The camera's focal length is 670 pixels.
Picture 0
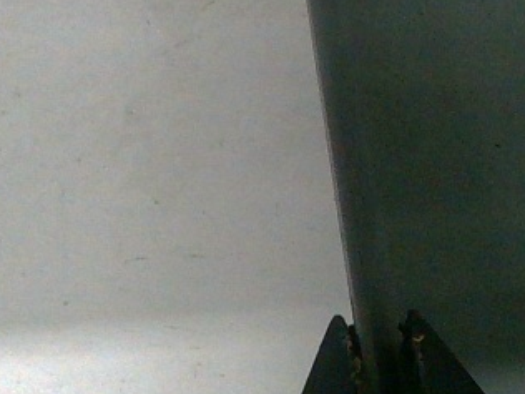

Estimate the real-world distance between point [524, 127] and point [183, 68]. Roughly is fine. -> 13 cm
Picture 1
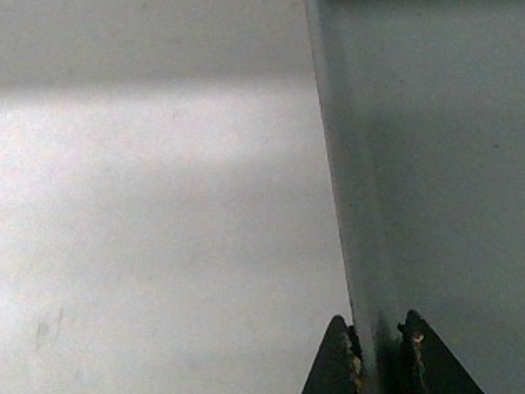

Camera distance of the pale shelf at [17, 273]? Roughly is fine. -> 19 cm
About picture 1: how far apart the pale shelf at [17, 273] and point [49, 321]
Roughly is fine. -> 2 cm
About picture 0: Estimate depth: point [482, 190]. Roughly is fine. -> 12 cm
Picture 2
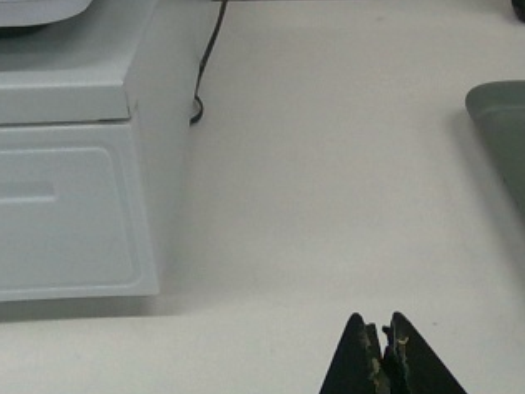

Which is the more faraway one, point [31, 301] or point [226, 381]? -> Point [31, 301]
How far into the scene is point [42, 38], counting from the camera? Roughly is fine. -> 26 cm
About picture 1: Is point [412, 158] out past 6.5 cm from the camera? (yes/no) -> Yes
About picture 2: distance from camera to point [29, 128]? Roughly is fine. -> 24 cm
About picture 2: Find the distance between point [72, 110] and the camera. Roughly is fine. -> 24 cm
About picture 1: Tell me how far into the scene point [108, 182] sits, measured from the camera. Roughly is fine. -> 21 cm
